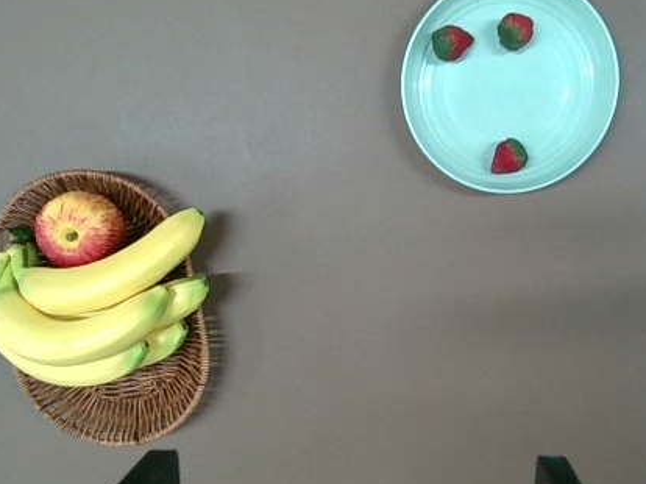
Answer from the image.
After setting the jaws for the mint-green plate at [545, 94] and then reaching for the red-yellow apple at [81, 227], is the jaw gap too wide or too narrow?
too wide
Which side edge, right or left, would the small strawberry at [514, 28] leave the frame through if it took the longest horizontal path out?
left
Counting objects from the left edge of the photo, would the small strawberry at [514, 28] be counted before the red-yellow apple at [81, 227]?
no
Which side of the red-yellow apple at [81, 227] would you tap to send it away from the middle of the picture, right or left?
right
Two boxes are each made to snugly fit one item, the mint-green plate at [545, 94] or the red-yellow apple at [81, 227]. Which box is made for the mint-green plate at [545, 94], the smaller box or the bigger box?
the bigger box
